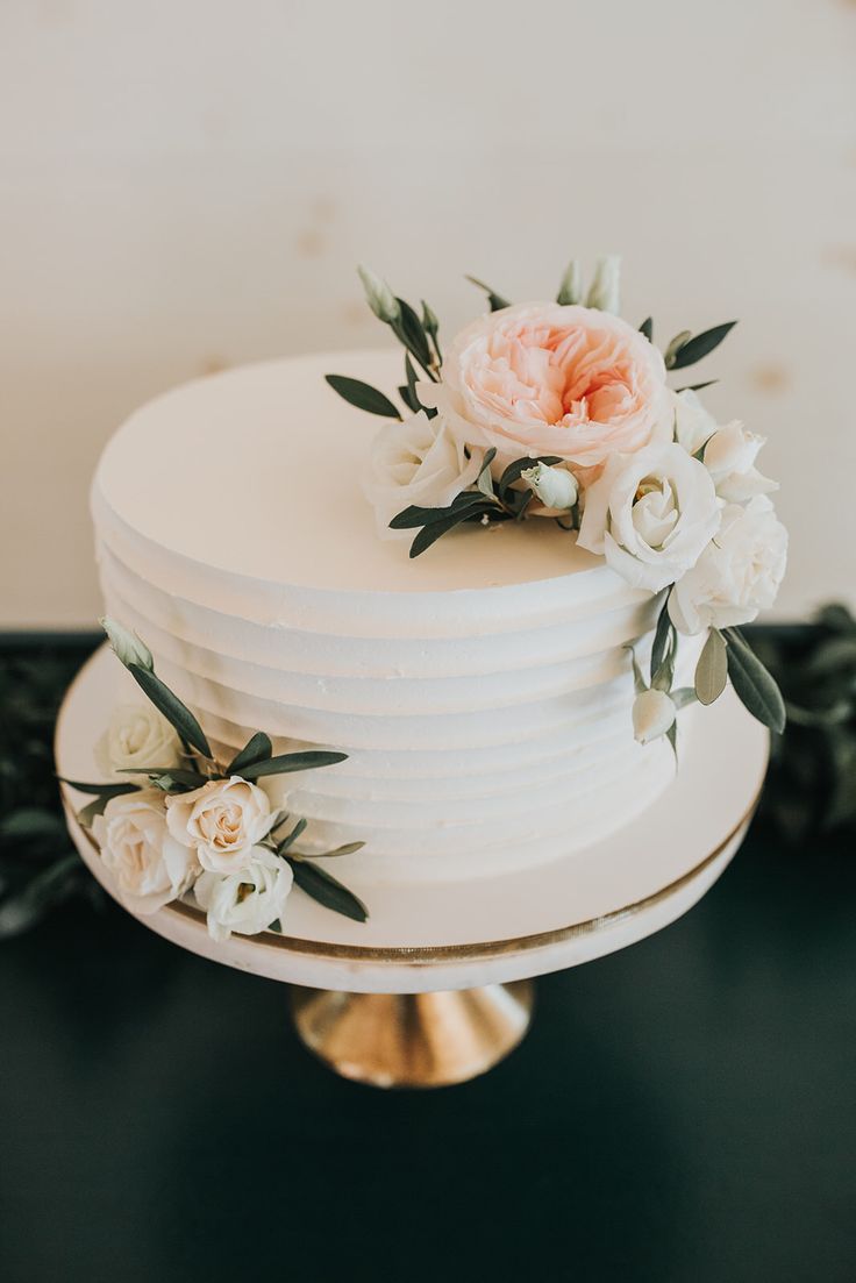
- 0.08m of clearance, enough for the floral arrangement on cake top at (585, 469)?
A: No B: Yes
- A
- So how far away from us is the floral arrangement on cake top at (585, 469) in this picture?
A: 2.145m B: 1.115m C: 4.126m D: 0.580m
- D
- wondering how long the single-tier cake at (375, 629) is
A: 0.118m B: 0.537m C: 0.056m D: 0.252m
- D
- Check the length of the floral arrangement on cake top at (585, 469).
A: 0.501m B: 0.231m C: 1.088m
- B
- What depth would a depth sensor at the camera report for the single-tier cake at (375, 629)?
A: 0.564m B: 0.326m C: 0.978m
- A
